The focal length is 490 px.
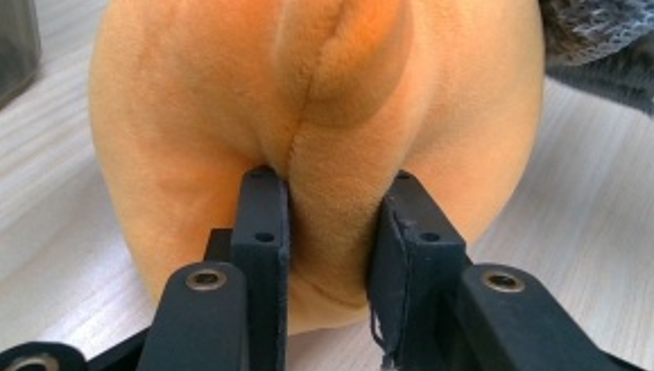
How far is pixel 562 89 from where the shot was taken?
0.919ft

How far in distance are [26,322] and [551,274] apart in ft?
0.602

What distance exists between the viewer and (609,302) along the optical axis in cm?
19.0

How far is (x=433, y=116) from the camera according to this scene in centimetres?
9.3

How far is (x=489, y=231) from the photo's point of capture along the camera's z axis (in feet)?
0.663

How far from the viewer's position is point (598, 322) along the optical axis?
18.3 centimetres

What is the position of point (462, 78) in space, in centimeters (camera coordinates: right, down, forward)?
(2.4, -2.0, 9.2)

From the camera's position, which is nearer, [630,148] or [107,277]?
[107,277]

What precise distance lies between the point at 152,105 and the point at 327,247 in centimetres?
4.4

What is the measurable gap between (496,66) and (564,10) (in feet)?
0.172

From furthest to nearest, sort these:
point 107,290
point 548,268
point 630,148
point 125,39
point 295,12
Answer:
point 630,148 > point 548,268 > point 107,290 > point 125,39 > point 295,12

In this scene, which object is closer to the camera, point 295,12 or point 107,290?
point 295,12

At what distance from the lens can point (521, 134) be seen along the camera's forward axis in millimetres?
115

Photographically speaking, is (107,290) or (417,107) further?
(107,290)

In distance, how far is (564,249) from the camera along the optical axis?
0.204 m

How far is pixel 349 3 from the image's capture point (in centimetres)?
7.0

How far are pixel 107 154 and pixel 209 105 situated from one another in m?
0.039

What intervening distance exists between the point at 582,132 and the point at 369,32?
0.222 metres

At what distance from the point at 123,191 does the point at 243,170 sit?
0.034 m

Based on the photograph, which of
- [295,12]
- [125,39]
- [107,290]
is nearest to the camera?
[295,12]

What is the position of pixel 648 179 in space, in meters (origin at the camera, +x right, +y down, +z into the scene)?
(0.149, -0.003, 0.242)

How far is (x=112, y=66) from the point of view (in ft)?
0.314

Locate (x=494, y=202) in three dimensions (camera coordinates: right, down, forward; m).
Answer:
(0.040, 0.004, 0.123)
